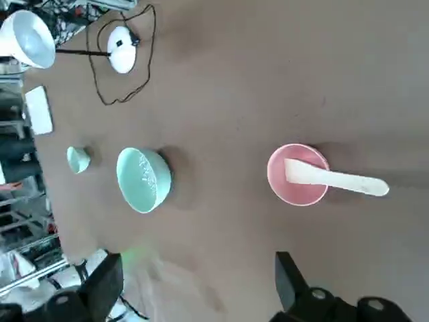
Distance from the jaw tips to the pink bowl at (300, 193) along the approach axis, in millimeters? About 355 mm along the axis.
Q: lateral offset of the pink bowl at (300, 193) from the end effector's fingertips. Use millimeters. 176 mm right, more or less.
